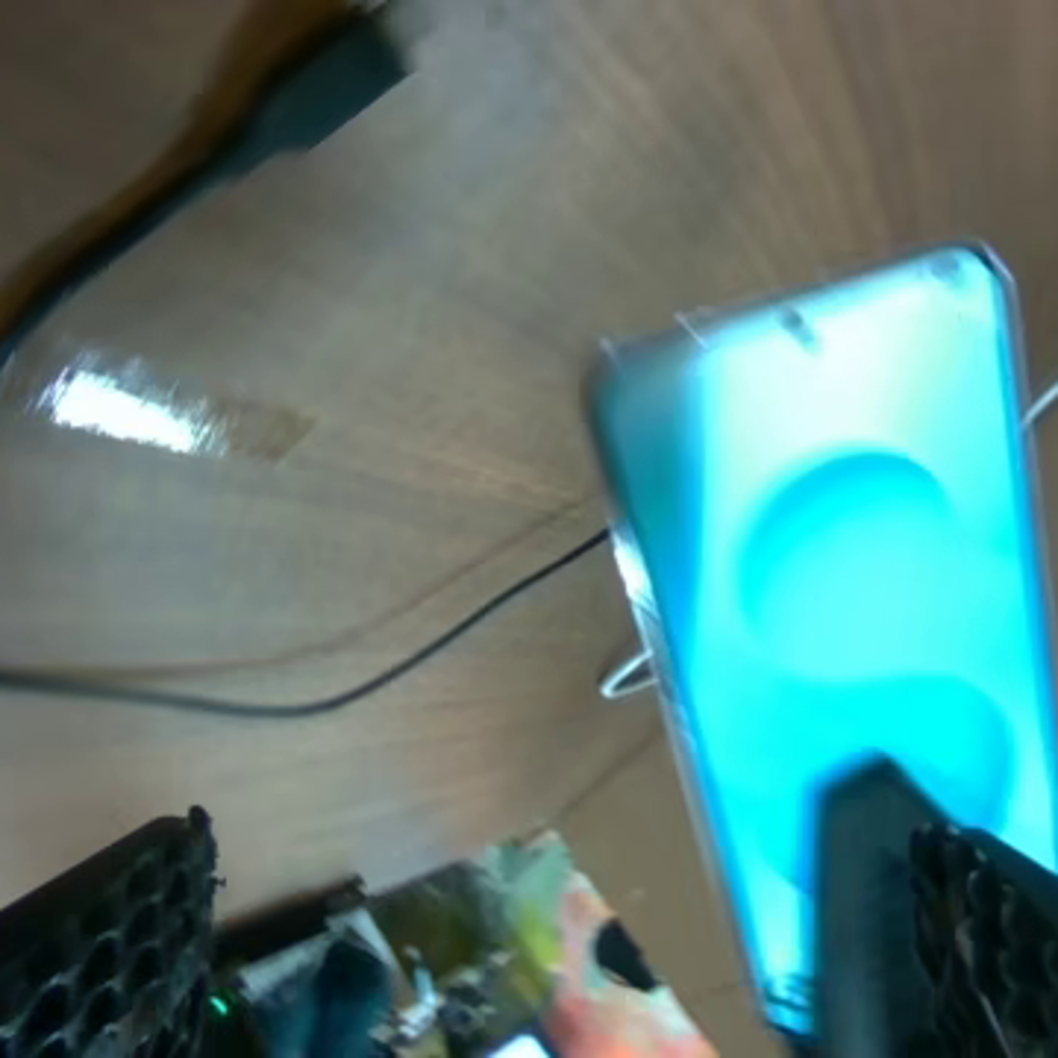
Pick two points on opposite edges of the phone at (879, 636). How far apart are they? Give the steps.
True span ≈ 7.1 cm
Endpoints: (664, 695), (1044, 592)
Span in pixels = √((1044 - 664)² + (695 - 592)²) = 394 px
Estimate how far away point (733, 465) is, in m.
0.150
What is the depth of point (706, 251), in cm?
26.7
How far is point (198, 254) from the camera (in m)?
0.165
